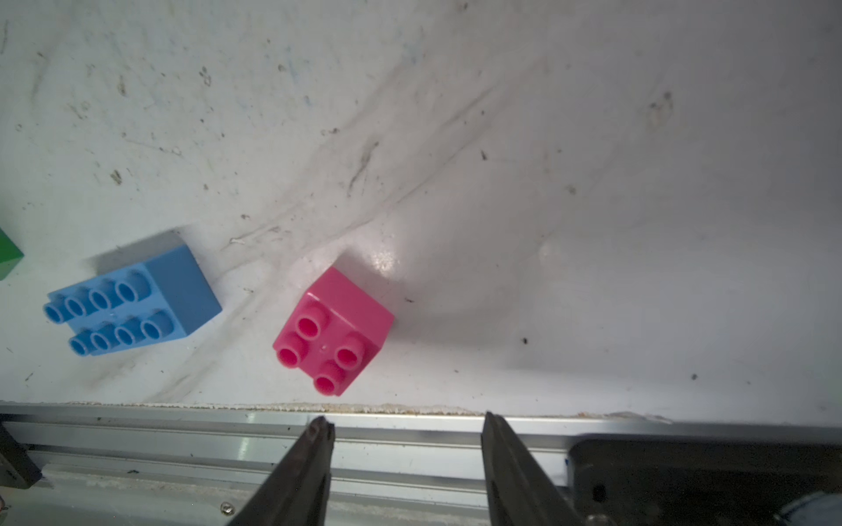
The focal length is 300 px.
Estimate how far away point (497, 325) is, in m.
0.11
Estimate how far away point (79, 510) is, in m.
0.26
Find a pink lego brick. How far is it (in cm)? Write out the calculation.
Position in the image: (334, 333)
Opposite edges: (303, 370), (365, 293)
Apparent span = sqrt((365 - 303)^2 + (370 - 293)^2) = 99 px
Actual span ≈ 3.5 cm
Depth = focal length * actual span / apparent span = 300 * 3.5 / 99 = 10.6 cm
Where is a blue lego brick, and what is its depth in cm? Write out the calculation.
Position in the image: (150, 302)
Opposite edges: (118, 270), (145, 345)
Apparent span = sqrt((145 - 118)^2 + (345 - 270)^2) = 80 px
Actual span ≈ 3.1 cm
Depth = focal length * actual span / apparent span = 300 * 3.1 / 80 = 11.6 cm
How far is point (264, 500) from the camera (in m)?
0.06
